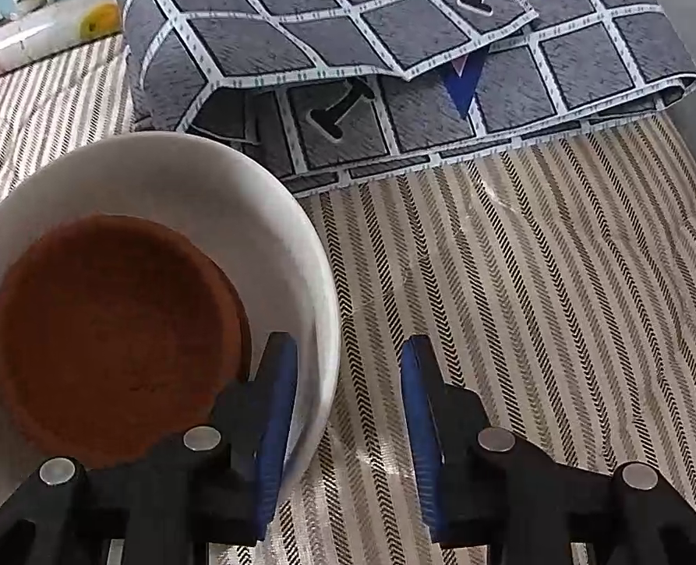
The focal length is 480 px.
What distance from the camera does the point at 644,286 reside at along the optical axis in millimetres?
169

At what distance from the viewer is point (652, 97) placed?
188mm

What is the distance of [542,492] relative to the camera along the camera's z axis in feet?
0.216

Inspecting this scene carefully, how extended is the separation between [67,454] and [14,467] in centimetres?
2.9

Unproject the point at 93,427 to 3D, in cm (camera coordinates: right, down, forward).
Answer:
(-6.7, 4.0, 11.1)

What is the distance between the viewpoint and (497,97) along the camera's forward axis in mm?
193

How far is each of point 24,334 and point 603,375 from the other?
0.618 feet

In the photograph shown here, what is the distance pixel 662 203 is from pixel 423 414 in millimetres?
168

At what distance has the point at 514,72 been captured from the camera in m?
0.192

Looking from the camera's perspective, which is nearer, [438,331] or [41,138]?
[438,331]

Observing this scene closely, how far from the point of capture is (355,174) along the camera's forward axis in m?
0.190

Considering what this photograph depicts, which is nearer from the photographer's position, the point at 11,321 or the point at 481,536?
the point at 481,536

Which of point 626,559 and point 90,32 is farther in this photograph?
point 90,32

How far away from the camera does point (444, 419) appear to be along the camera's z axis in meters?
0.086

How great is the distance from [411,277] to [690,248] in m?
0.128

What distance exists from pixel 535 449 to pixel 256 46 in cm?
14.3

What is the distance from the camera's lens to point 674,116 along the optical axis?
1.058ft

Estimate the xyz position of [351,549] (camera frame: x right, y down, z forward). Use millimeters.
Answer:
(1, 86, 137)

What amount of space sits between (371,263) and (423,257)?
0.064 ft

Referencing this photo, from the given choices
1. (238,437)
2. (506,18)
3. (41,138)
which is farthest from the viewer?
(41,138)

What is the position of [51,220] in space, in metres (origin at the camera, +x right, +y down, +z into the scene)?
(-0.095, -0.017, 0.132)

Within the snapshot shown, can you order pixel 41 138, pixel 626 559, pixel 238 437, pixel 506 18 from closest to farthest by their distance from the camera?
1. pixel 626 559
2. pixel 238 437
3. pixel 506 18
4. pixel 41 138

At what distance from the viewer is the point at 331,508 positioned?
144 mm
